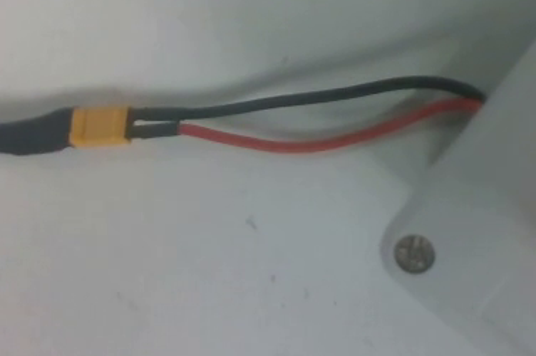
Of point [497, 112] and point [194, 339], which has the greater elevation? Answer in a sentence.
Point [497, 112] is higher.
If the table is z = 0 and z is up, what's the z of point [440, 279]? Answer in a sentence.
It's 6.9 cm up.
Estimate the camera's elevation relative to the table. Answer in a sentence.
It's 22.0 cm up.
